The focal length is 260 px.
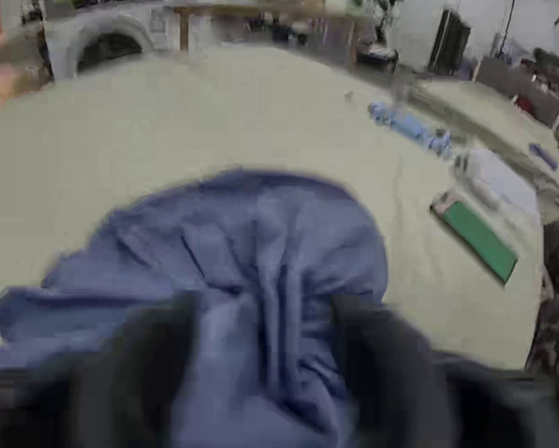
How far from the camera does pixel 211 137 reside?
0.38m

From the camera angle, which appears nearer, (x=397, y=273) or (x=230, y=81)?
(x=397, y=273)

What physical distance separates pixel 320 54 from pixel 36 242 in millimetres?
4104

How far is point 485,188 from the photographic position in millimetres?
370

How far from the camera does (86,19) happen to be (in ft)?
2.11

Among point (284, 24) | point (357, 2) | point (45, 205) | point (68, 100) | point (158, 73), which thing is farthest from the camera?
point (284, 24)

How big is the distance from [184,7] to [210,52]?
0.54 meters

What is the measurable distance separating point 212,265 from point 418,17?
4.59 metres

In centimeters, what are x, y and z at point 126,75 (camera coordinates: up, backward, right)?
(38.6, -53.1, -41.3)

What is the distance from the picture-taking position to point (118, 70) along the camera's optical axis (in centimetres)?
56.5

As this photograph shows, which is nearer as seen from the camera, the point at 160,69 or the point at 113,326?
the point at 113,326

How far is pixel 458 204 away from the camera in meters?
0.35

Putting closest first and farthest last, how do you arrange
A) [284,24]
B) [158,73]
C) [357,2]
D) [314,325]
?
[314,325] → [158,73] → [357,2] → [284,24]

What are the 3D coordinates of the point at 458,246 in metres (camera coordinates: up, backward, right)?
(-0.040, -0.303, 0.244)

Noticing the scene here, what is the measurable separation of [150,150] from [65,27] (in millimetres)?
1036

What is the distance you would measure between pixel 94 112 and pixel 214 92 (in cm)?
26.2

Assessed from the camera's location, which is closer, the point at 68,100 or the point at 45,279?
the point at 45,279

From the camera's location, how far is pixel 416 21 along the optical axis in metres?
2.77

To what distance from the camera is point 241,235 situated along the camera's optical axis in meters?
0.23

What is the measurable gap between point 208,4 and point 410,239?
1347 millimetres

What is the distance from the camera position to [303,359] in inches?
5.41

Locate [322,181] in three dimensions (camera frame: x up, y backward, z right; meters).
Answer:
(0.048, -0.296, 0.050)

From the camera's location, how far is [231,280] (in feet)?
0.53
